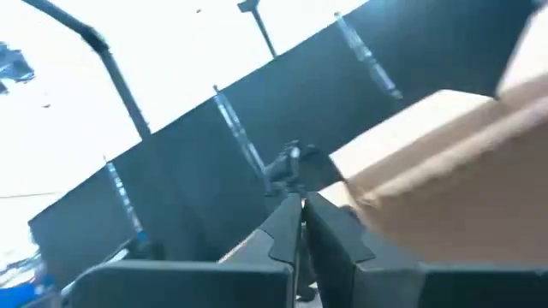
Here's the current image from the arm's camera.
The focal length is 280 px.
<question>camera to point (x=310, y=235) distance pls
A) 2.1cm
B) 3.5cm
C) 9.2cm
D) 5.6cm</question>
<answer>C)</answer>
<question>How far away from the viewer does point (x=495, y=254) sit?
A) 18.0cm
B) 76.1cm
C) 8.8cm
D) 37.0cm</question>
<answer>A)</answer>
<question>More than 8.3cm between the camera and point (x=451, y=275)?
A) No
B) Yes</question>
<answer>A)</answer>
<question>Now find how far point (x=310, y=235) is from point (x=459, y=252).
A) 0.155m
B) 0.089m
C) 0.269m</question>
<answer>A)</answer>
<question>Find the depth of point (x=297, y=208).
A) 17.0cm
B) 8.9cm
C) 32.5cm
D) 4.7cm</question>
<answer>B)</answer>
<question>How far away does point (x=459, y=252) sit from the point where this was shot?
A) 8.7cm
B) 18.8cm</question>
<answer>B)</answer>
